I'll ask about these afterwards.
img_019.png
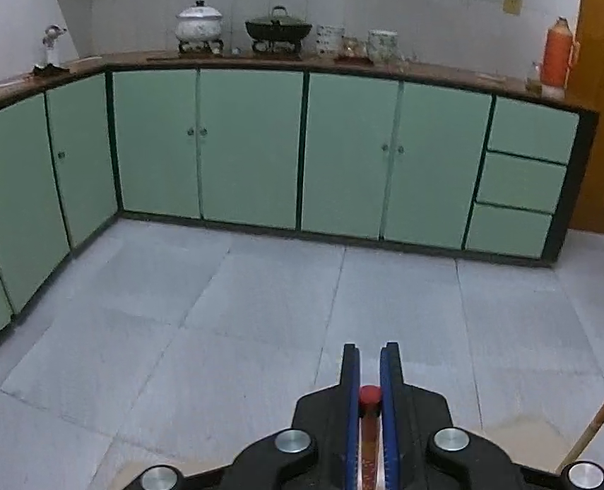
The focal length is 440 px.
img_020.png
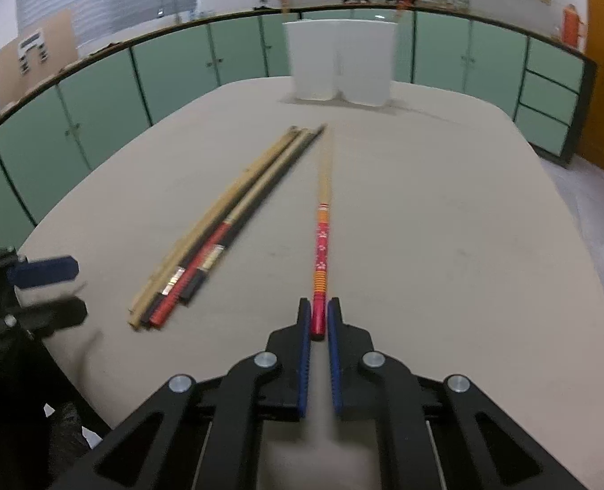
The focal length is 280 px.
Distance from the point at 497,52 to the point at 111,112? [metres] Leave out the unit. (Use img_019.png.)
1.90
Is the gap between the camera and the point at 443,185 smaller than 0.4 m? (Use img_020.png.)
Yep.
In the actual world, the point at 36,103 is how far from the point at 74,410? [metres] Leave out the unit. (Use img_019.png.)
1.08
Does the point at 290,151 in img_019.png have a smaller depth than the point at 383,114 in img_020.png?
Nope.
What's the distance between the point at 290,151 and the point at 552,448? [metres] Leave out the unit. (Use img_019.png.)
1.51
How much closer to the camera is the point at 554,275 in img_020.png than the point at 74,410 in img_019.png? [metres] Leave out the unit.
0.97
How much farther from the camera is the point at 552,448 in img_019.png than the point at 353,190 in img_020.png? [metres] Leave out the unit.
0.27
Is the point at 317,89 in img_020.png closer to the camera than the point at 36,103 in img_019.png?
Yep.
